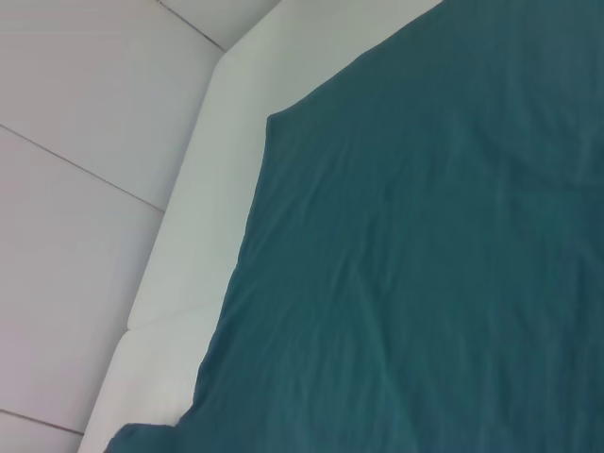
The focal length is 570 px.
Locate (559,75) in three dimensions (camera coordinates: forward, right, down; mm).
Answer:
(423, 184, -113)

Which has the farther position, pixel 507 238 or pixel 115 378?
pixel 115 378

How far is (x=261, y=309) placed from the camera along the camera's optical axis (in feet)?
1.944

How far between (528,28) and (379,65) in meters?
0.197

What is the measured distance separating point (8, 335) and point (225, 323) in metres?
0.371

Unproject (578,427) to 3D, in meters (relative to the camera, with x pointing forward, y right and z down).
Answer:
(0.295, 0.138, 0.102)

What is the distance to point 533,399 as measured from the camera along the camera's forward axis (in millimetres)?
320

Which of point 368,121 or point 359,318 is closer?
point 359,318

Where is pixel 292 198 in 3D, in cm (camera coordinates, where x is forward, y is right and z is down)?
(65.4, -1.8, -3.5)

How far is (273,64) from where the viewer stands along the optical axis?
928 millimetres

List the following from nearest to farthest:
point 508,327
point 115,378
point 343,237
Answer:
point 508,327
point 343,237
point 115,378

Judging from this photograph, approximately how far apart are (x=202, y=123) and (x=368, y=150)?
1.902 ft

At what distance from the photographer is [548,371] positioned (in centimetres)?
32.1

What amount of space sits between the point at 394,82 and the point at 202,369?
1.200 feet

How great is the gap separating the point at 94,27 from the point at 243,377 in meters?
0.749

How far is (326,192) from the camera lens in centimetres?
60.2

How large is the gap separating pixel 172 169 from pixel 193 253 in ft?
0.968

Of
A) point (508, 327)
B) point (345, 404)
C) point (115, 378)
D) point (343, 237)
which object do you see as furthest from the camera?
point (115, 378)

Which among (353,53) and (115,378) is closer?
(353,53)

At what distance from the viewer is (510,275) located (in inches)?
14.61

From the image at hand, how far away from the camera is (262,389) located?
0.524m

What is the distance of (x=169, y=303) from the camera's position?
797mm

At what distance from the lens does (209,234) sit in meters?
0.802
